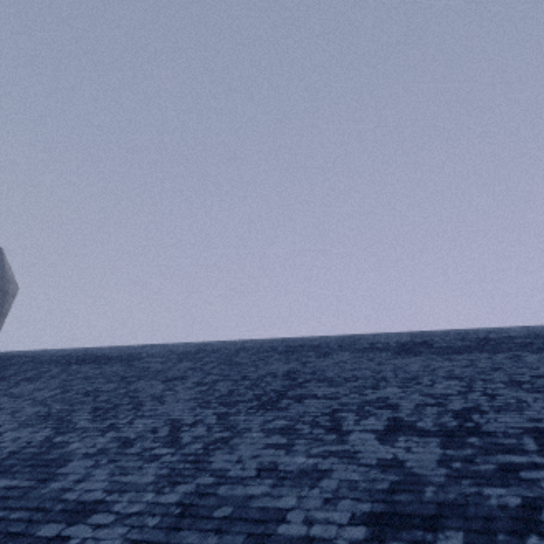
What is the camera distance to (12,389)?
42.3ft

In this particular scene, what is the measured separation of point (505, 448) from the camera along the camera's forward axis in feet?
19.9

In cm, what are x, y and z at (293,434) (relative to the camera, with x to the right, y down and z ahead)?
(35, 245, 769)

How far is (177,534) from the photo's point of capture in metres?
5.70

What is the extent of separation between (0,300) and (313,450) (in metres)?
16.0

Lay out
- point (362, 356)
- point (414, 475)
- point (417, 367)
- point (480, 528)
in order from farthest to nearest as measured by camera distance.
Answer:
point (362, 356), point (417, 367), point (414, 475), point (480, 528)

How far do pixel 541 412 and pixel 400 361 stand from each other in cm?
385

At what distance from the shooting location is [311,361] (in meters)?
11.6

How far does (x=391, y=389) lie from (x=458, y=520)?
13.7 feet

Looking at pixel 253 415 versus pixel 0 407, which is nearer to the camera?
pixel 253 415

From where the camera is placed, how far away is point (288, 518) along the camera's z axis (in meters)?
5.53

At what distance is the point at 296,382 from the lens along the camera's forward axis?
10.2m

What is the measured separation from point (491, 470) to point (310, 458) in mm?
2349

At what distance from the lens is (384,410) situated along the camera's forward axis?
26.3ft

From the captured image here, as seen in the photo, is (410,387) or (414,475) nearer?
(414,475)

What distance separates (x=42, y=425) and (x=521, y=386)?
843cm

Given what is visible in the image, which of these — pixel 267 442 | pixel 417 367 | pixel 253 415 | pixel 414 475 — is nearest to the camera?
pixel 414 475

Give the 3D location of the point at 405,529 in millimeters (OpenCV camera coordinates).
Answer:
(1333, 2592, 4872)

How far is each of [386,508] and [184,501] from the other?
2.48 m

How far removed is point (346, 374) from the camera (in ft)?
33.6

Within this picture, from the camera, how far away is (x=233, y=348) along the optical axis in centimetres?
1378

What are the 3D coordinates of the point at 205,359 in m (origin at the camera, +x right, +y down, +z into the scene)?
(-1.49, 2.24, 13.18)

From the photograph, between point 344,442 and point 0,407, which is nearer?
point 344,442
